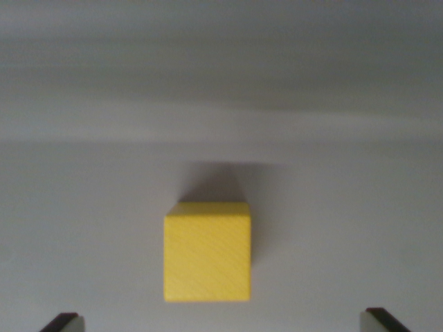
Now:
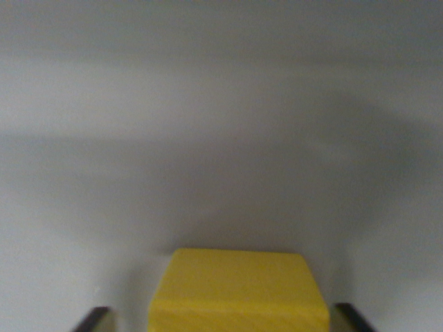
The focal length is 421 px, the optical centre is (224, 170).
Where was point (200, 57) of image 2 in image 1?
[183, 100]
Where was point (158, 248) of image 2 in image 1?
[164, 204]
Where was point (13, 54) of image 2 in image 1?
[85, 103]
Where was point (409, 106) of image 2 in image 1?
[293, 121]
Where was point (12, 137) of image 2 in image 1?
[85, 146]
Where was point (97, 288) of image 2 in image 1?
[132, 227]
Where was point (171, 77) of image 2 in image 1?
[168, 111]
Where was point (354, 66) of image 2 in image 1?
[262, 101]
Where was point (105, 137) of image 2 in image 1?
[134, 144]
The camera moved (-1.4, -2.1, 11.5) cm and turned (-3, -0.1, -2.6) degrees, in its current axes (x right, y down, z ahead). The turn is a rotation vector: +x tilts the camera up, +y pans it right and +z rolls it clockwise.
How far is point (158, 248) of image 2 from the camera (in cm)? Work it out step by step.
Same point in image 1: (164, 204)
Lens distortion: small
Corrected for the turn = (164, 204) rotated by (3, 0.1, 2.6) degrees = (164, 179)
Shift in y = 179 - 248 = -69 px
Pixels from centre = 179 - 170 = 9 px
Depth = (focal length · move down - pixels from centre · move ahead) / shift = (421 · (-2.1) - 9 · 11.5) / (-69) = (-884.1 - 103.5) / (-69) = -987.6 / (-69) = 14.3 cm
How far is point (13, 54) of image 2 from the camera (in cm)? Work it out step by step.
Same point in image 1: (85, 103)
Lens distortion: small
Corrected for the turn = (85, 103) rotated by (3, 0.1, 2.6) degrees = (88, 74)
Shift in x = 88 - 13 = 75 px
Pixels from centre = 88 - 224 = -136 px
Depth = (focal length · move right - pixels from centre · move ahead) / shift = (421 · (-1.4) - (-136) · 11.5) / 75 = (-589.4 - (-1564)) / 75 = 974.6 / 75 = 13.0 cm
